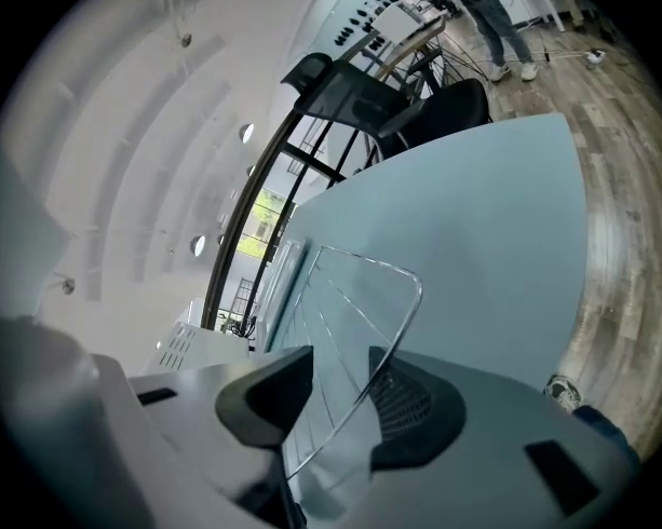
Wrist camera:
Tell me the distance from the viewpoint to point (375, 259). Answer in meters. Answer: Point (375, 259) sits about 0.144 meters away.
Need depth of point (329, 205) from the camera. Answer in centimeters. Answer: Its depth is about 30.8 centimeters.
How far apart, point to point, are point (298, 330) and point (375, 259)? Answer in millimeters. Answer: The distance is about 160 millimeters.
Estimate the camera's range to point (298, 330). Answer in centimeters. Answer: 22.9 centimeters from the camera.
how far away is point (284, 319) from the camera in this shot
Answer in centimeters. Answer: About 30.0 centimeters.
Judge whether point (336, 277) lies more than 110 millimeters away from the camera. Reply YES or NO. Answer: YES.
